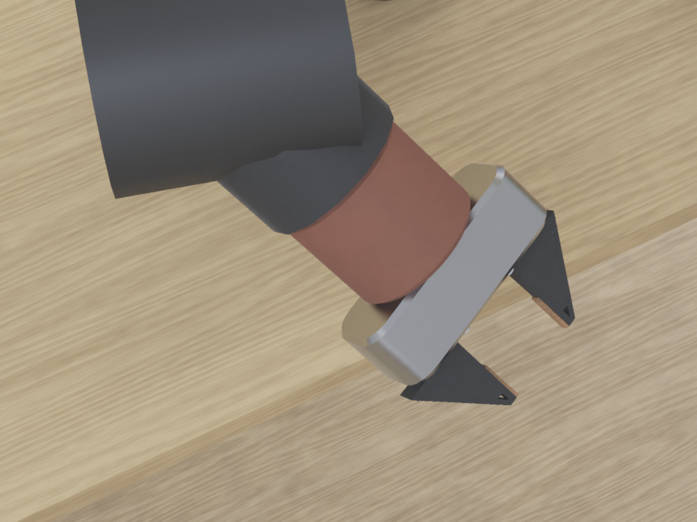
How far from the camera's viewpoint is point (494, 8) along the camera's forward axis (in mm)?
976

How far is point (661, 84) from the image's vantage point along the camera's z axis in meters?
0.96

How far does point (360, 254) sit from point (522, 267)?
9.3cm

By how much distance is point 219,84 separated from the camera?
64.2 centimetres

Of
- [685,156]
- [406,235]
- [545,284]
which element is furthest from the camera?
[685,156]

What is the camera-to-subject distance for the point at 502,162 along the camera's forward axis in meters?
0.93

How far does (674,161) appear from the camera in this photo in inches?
36.79

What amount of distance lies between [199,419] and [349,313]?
6.20 inches

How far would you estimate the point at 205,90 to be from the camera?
0.64m

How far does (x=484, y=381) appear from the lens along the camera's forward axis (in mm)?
752

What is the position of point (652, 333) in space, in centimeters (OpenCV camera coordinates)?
(34.9, 8.4, 185.6)

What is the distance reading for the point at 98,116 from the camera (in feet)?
2.10

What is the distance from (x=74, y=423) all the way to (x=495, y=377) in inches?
9.58

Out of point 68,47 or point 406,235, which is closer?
point 406,235

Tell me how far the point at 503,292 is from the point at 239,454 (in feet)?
3.06

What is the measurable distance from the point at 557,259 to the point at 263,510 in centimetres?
105.7

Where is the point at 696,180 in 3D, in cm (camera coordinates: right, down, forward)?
(20.0, -4.6, 92.9)

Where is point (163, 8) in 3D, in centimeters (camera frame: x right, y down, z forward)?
(-7.4, -10.1, 64.3)

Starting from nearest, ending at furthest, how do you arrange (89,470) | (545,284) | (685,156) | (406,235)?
(406,235) < (545,284) < (89,470) < (685,156)

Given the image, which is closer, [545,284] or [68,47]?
[545,284]

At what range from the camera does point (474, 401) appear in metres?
0.75

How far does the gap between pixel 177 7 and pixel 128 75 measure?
0.03 meters
